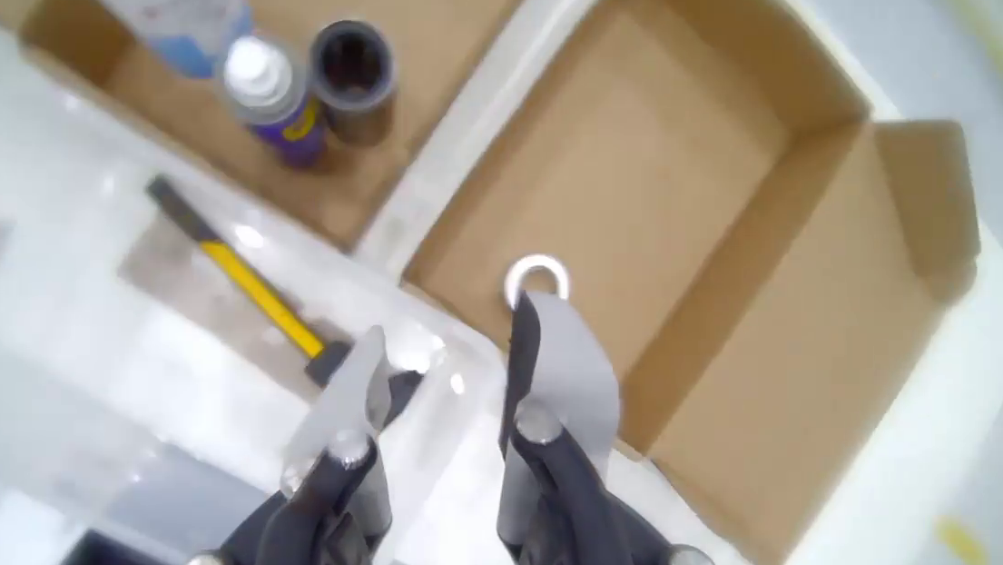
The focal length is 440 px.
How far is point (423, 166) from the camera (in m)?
0.324
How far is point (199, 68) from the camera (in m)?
0.256
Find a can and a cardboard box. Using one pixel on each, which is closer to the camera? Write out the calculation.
Can: at (263, 84), depth ≈ 20.1 cm
Cardboard box: at (763, 253), depth ≈ 31.7 cm
Compare the depths: 20.1 < 31.7
Closer to the camera: can
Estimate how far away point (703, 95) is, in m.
0.346
